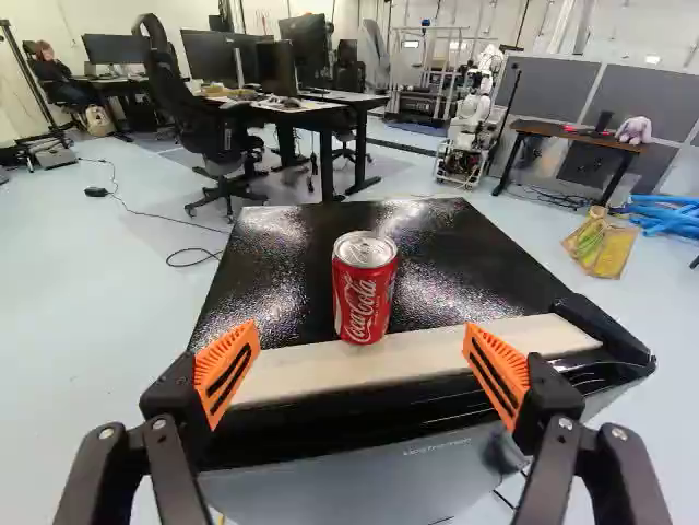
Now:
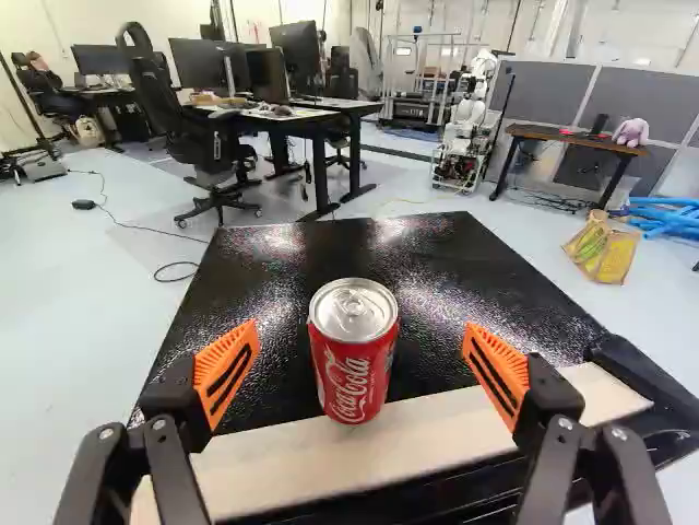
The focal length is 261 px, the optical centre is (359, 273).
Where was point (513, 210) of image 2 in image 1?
[516, 205]
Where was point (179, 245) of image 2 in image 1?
[190, 232]
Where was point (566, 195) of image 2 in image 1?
[568, 192]
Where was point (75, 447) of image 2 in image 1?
[97, 414]
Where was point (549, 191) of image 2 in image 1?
[552, 188]
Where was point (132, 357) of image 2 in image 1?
[148, 334]
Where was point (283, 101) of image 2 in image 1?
[291, 93]
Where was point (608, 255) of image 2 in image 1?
[606, 250]
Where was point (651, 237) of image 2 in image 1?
[650, 235]
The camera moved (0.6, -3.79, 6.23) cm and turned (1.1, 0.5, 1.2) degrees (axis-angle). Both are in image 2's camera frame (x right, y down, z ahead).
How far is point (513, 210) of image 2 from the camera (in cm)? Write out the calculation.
Same point in image 1: (516, 205)
Lens distortion: small
Corrected for the turn = (516, 205) rotated by (-1.1, -0.5, -1.2) degrees = (511, 207)
Shift in y = 207 − 210 = -3 px, too small to triangulate
Depth by eye ≈ 254.8 cm
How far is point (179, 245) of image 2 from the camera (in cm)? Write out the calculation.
Same point in image 1: (190, 232)
Lens distortion: small
Corrected for the turn = (190, 232) rotated by (-1.1, -0.5, -1.2) degrees = (186, 240)
Shift in x = 186 − 179 = 7 px, too small to triangulate
Depth by eye ≈ 179.9 cm
